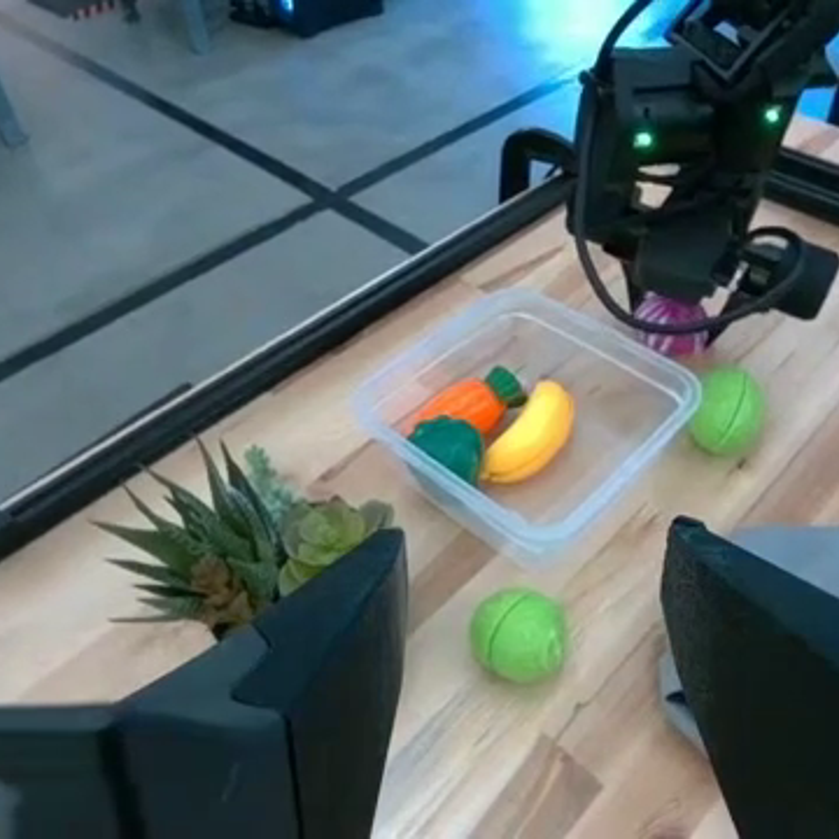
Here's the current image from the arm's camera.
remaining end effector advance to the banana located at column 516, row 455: 36 cm.
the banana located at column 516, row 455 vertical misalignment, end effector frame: Down: 13 cm.
